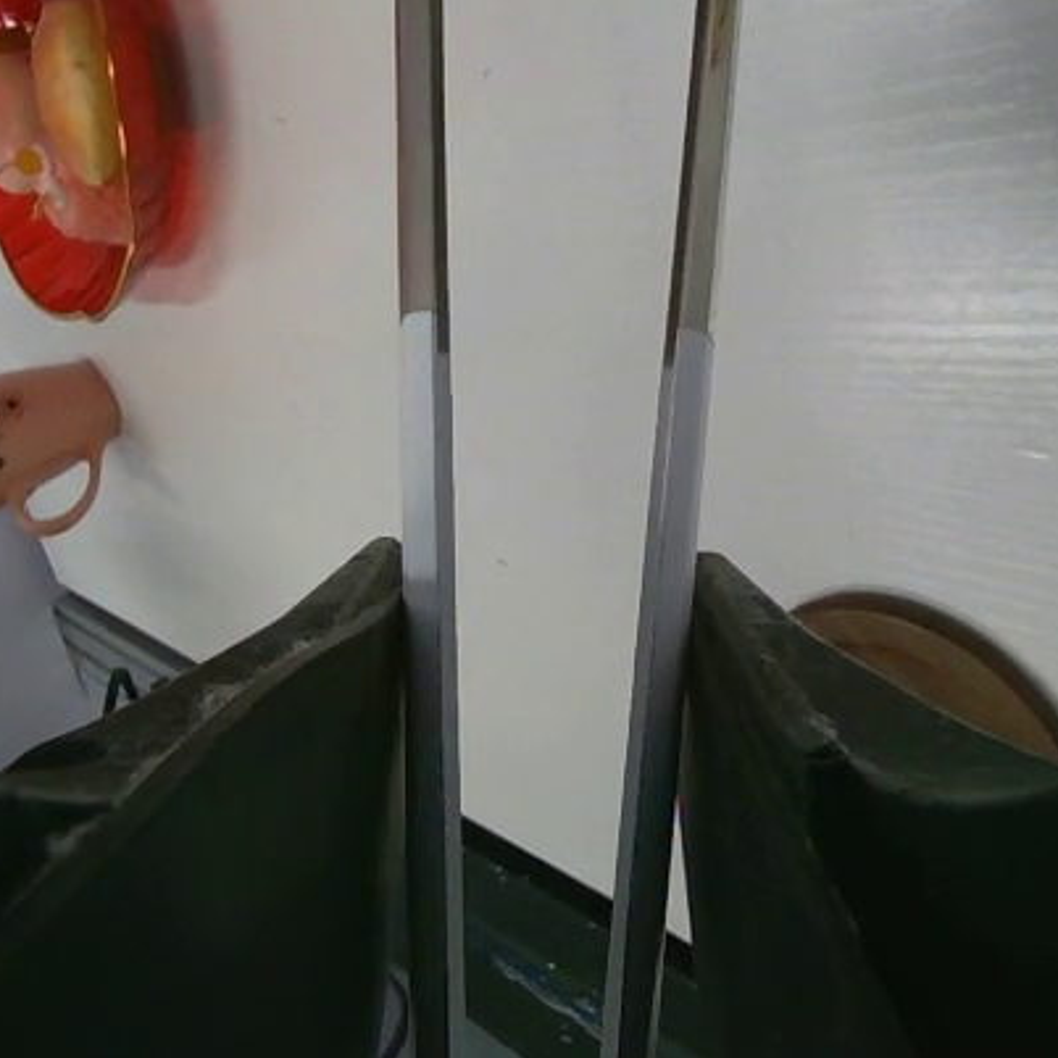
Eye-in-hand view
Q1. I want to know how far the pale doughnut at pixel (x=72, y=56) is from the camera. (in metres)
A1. 0.343 m.

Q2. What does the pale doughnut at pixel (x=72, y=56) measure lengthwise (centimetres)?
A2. 6.2 cm.

